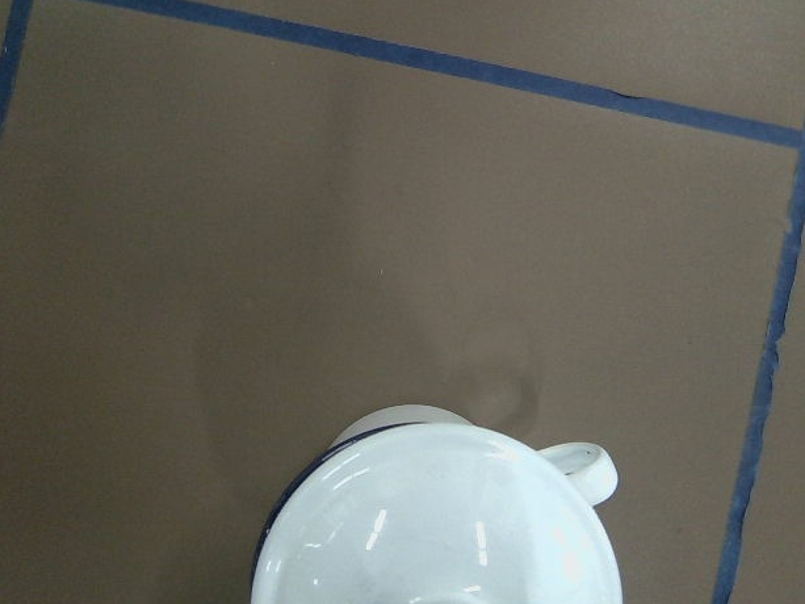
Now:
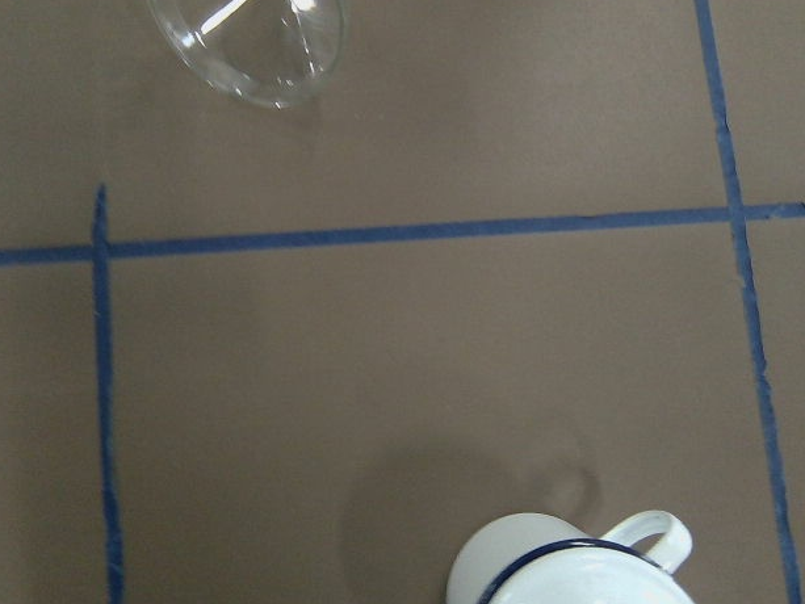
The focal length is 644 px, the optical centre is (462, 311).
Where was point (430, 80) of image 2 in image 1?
out of view
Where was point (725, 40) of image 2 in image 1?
out of view
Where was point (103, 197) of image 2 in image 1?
out of view
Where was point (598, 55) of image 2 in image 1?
out of view
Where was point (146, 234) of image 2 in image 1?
out of view
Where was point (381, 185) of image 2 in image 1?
out of view
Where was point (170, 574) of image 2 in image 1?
out of view
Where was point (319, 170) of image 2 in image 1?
out of view
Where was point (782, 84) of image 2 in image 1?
out of view
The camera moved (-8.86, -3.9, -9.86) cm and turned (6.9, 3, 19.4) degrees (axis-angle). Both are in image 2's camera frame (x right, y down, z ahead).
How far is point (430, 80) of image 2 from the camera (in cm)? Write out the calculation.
Same point in image 1: out of view, so can't triangulate
Depth ~ 37.5 cm
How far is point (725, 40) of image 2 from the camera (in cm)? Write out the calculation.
Same point in image 1: out of view, so can't triangulate
Depth ~ 39.9 cm
